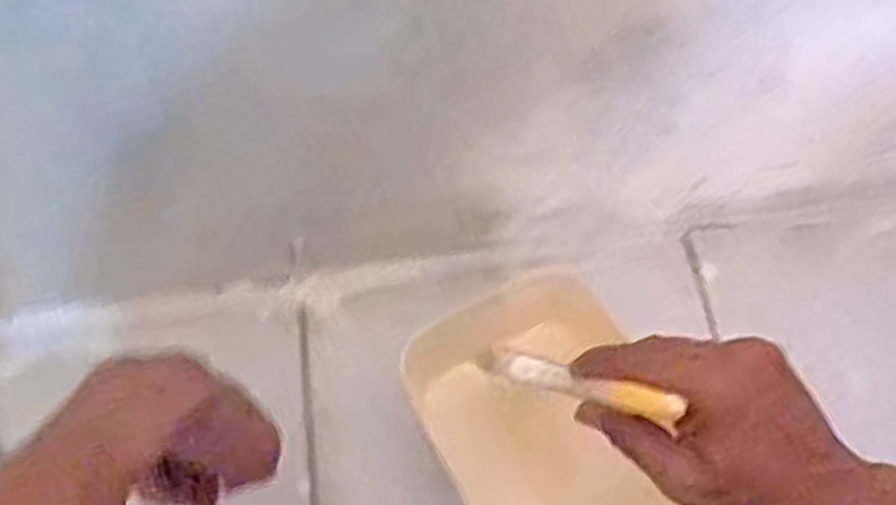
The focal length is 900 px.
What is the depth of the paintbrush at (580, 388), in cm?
46.2
